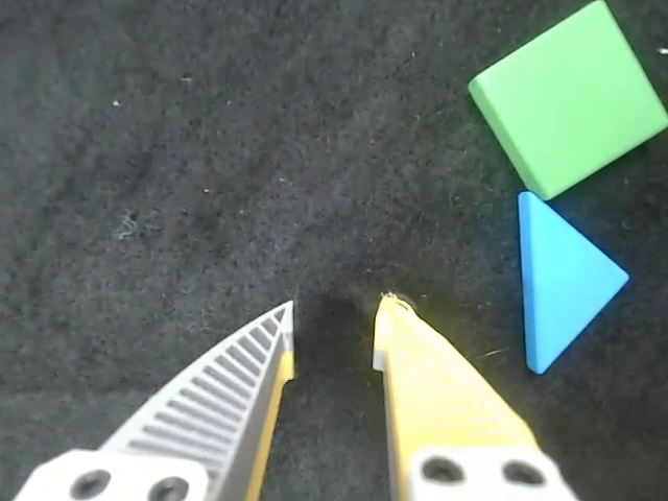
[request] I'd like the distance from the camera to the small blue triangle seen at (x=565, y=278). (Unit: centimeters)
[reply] 11.9 cm
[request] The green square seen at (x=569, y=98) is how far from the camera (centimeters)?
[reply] 11.2 cm
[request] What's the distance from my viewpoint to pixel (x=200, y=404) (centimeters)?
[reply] 8.8 cm
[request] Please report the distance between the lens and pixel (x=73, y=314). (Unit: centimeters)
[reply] 13.5 cm
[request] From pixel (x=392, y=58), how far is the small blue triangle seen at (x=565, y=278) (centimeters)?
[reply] 7.0 cm
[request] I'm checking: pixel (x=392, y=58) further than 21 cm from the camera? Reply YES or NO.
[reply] NO
